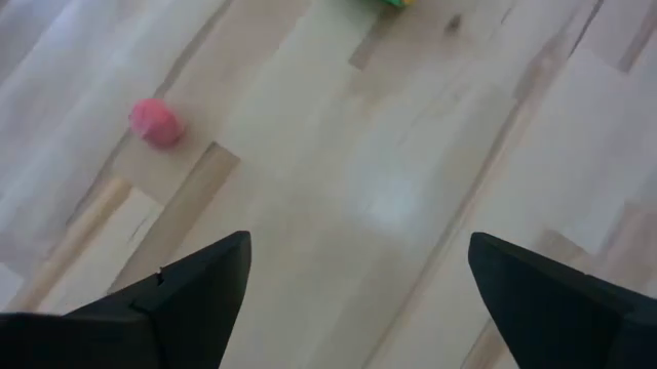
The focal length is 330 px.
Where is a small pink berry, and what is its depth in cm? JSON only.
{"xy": [155, 122], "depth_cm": 20.8}
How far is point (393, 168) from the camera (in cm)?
23.2
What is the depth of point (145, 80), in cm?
22.5
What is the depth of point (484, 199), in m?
0.235
